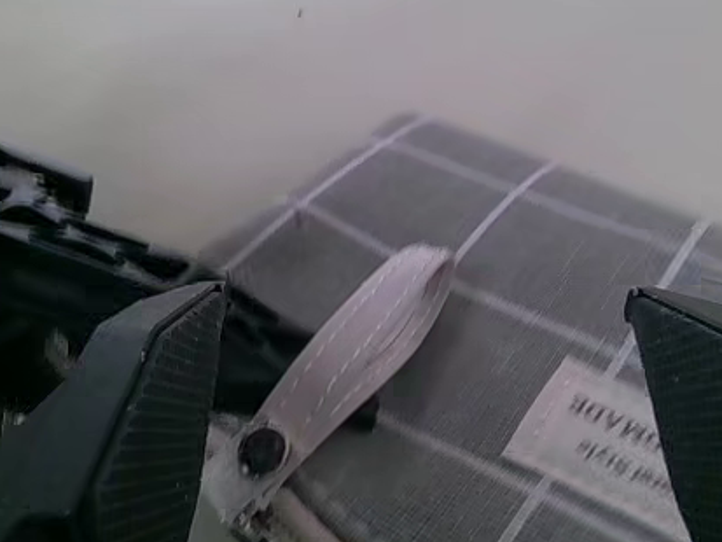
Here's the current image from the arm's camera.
Q: Camera distance of the small white label at column 614, row 430? Measure in centimetres. Return JSON.
A: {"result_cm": 14}
Q: If I'm looking through this camera, how far away is the grid pouch at column 593, row 345? Measure in centimetres. Return JSON.
A: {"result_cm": 15}
Q: Which is the more faraway one, the point at column 721, row 350 or the point at column 48, row 194? Return JSON.
A: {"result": "point at column 48, row 194"}
Q: Estimate the camera's range to the point at column 350, row 347. Measure in centimetres. Return JSON.
A: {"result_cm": 13}
